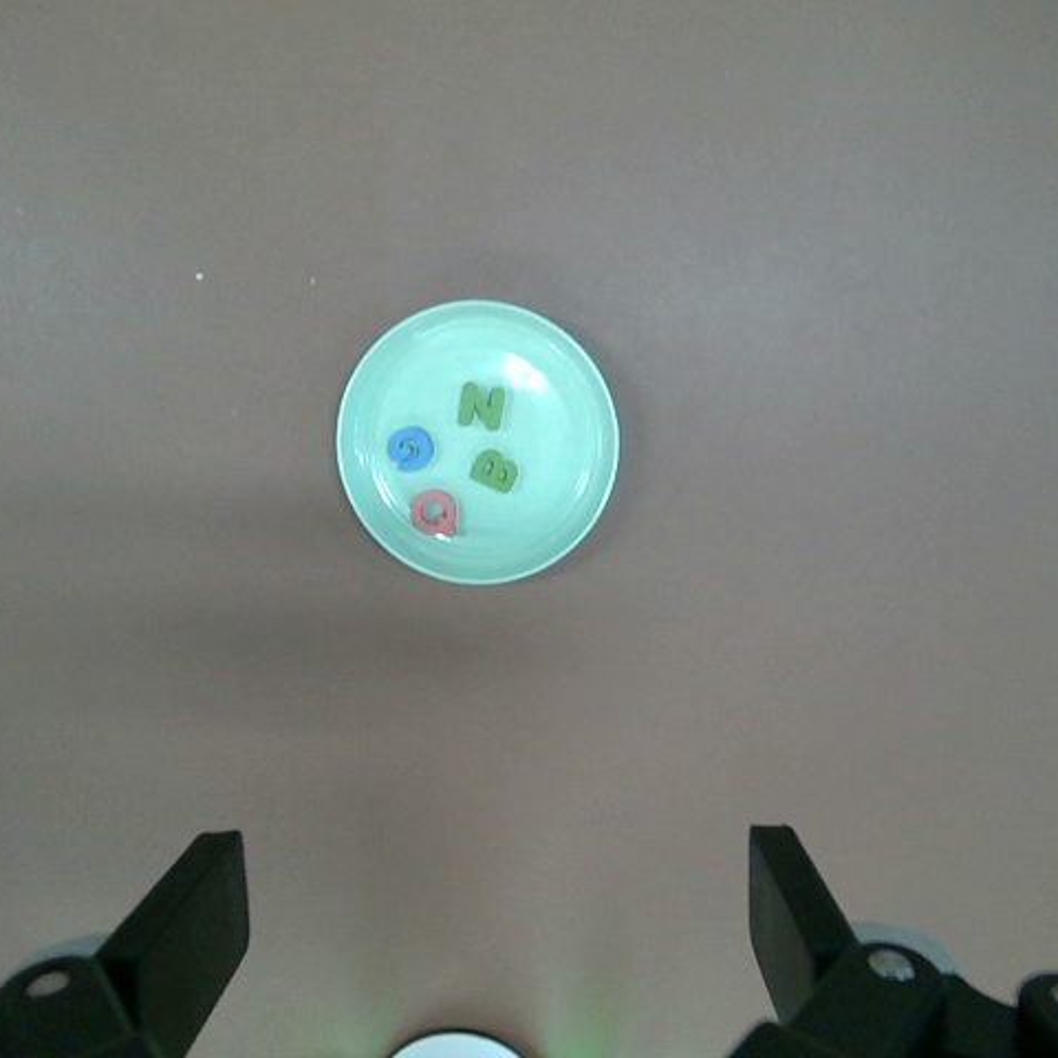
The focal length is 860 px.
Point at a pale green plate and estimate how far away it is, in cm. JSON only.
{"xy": [477, 419], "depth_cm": 61.7}
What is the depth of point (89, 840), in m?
0.68
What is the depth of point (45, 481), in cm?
63.4
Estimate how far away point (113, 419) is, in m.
0.62
